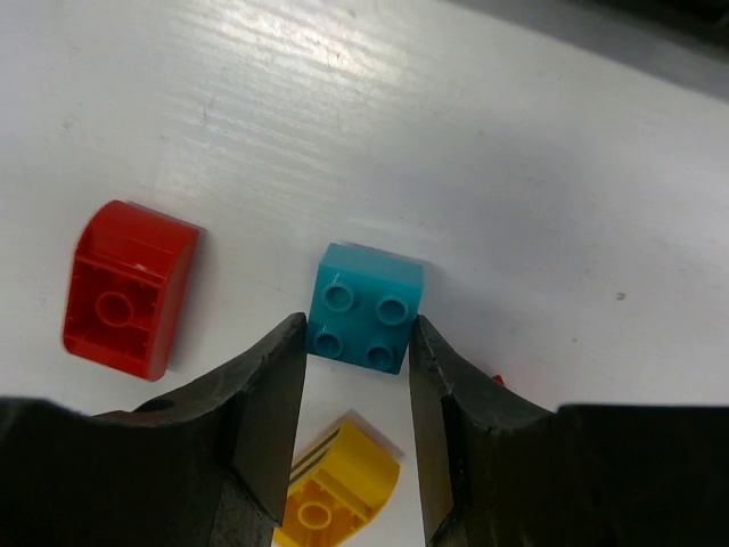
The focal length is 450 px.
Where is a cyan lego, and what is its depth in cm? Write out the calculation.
Pixel: (368, 290)
Opposite edges: (349, 363), (378, 250)
Size in pixels = sqrt((378 - 349)^2 + (363 - 250)^2) = 117 px
Actual size: about 3.9 cm
Depth = focal length * actual size / size in pixels = 450 * 3.9 / 117 = 15.0 cm
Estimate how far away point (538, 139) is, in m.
0.146
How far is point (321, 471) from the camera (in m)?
0.169
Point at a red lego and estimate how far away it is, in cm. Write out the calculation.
Pixel: (132, 261)
Opposite edges: (107, 365), (145, 208)
Size in pixels = sqrt((145 - 107)^2 + (365 - 208)^2) = 162 px
Actual size: about 5.7 cm
Depth = focal length * actual size / size in pixels = 450 * 5.7 / 162 = 15.8 cm
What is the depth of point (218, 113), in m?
0.149
